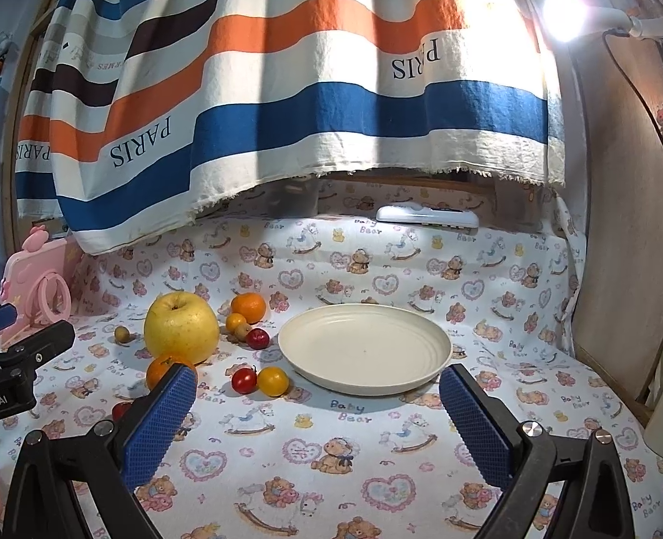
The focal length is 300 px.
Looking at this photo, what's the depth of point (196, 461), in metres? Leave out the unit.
0.165

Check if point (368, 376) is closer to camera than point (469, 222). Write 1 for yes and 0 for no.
1

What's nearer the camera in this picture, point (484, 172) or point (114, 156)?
point (484, 172)

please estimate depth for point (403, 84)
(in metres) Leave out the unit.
0.370

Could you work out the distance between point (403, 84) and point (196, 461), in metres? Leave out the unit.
0.512

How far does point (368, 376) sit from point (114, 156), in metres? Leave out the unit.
0.485

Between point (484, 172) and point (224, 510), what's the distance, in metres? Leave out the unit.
0.398

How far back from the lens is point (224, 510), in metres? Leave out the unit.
0.128

